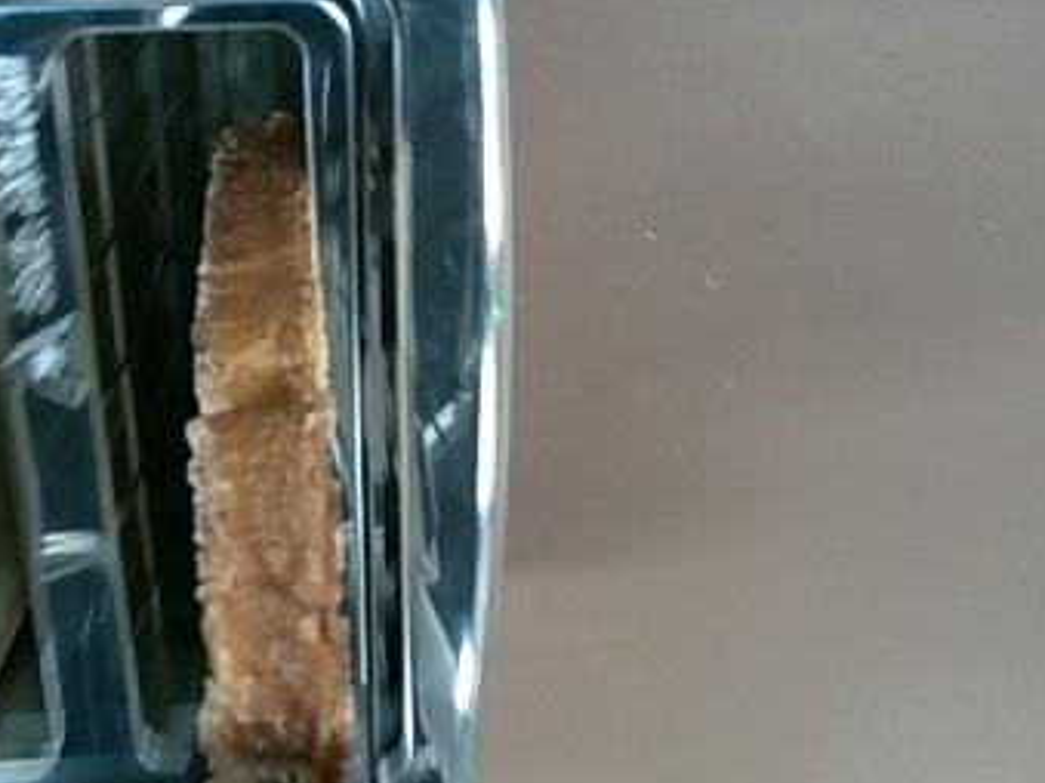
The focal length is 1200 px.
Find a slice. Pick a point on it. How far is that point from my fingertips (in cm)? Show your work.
Where the fingertips would meet: pixel (295, 754), depth ≈ 16.4 cm
Slice: pixel (272, 479), depth ≈ 12.5 cm
Ahead = object depth − fingertip depth = 12.5 − 16.4 = -3.9 cm
Right of the fingertips ≈ 0.0 cm
Down from the fingertips ≈ -4.4 cm
Straight-line distance = √(ahead² + right² + down²) = √((-3.9)² + 0.0² + (-4.4)²) = 5.9 cm
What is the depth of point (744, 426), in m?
0.42
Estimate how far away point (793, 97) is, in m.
0.37
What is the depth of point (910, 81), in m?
0.37
